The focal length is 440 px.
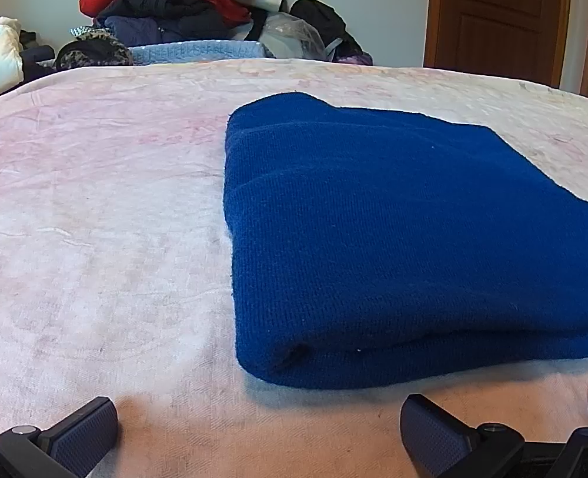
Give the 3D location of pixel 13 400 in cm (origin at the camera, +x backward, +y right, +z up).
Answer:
(-13.5, -10.8, -6.0)

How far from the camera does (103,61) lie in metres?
0.70

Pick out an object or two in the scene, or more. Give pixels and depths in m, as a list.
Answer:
- dark blue knitted garment (406, 241): 0.183 m
- pink bed cover (29, 258): 0.212 m

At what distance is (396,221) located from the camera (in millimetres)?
195

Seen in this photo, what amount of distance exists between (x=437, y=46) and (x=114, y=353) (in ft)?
7.96

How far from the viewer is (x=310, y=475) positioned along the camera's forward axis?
12.7 cm

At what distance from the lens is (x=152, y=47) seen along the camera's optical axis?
3.035 ft

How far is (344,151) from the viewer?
26.2 centimetres

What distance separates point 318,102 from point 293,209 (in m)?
0.20

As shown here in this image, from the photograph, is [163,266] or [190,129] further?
[190,129]

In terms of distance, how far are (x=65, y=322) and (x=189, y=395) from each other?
2.80 inches

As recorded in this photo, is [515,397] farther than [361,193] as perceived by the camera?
No

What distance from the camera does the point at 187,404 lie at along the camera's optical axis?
0.15 metres

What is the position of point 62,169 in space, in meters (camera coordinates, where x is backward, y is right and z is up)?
(-0.312, -0.181, 0.060)

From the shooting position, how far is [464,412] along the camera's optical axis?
0.15 m

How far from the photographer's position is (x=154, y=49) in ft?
3.03

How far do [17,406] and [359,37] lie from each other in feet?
7.84

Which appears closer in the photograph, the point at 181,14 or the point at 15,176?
the point at 15,176
